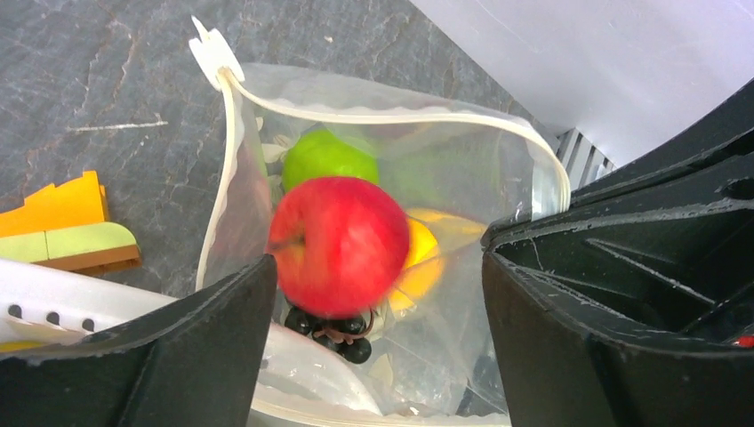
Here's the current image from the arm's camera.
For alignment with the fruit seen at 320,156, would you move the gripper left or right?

Left

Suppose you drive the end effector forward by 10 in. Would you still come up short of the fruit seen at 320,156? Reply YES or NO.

NO

